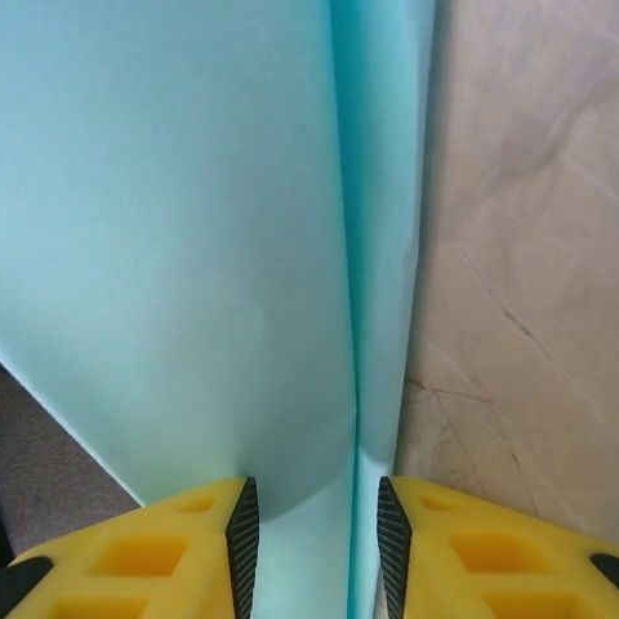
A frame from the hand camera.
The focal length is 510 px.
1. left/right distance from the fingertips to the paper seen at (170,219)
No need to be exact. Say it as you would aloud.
left: twenty-four millimetres
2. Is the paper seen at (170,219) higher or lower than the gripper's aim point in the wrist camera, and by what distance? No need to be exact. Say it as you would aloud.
up: fifty millimetres
